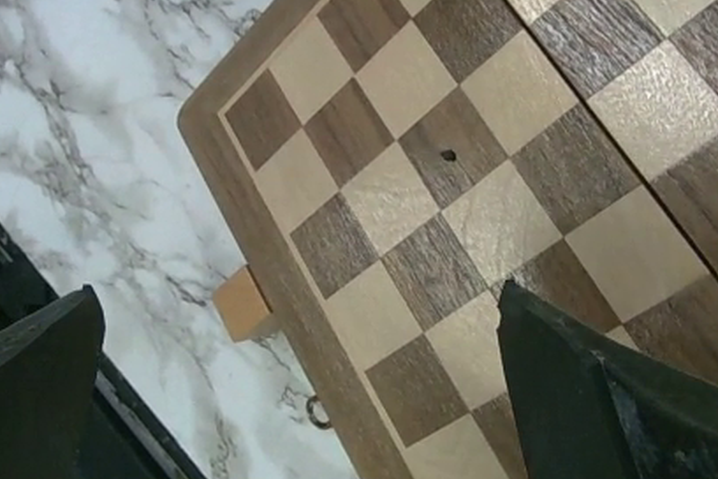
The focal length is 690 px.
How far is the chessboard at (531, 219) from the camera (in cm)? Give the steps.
Actual span ≈ 16.6 cm
Edge pixels: (293, 345), (713, 124)
Apparent span = sqrt((713 - 293)^2 + (345 - 124)^2) = 475 px
Depth = focal length * actual span / apparent span = 690 * 16.6 / 475 = 24.1 cm
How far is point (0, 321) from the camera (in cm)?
43.8
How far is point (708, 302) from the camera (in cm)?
19.0
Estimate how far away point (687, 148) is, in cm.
19.3
